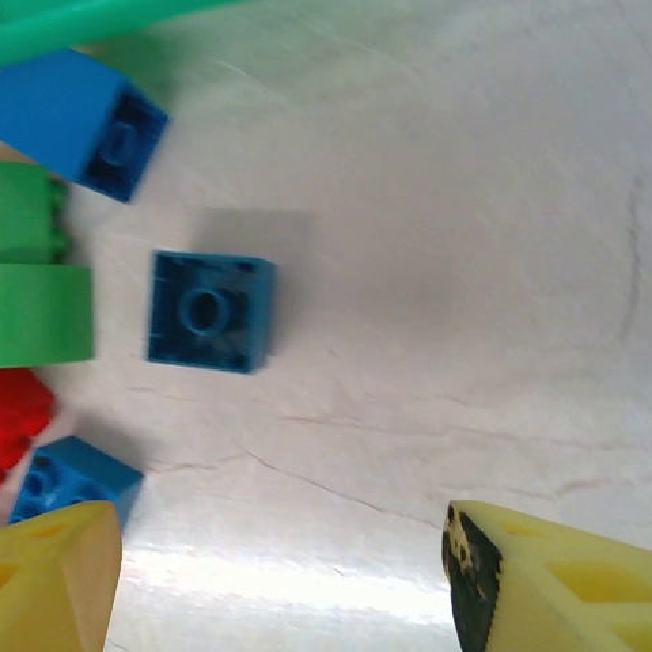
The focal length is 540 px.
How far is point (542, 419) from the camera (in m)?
0.149
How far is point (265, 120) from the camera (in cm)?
16.5
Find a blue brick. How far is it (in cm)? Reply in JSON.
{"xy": [65, 109], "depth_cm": 14.5}
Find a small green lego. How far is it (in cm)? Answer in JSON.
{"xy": [4, 204], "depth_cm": 16.3}
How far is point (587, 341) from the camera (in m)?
0.146
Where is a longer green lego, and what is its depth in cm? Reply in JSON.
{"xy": [21, 315], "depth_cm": 16.2}
